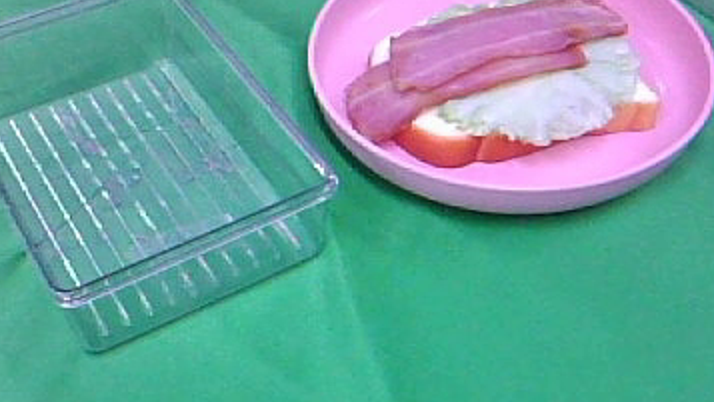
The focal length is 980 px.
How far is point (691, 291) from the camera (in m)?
0.455
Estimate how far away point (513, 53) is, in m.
0.508
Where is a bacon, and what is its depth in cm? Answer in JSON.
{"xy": [433, 53], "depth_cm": 51.6}
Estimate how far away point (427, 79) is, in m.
0.505
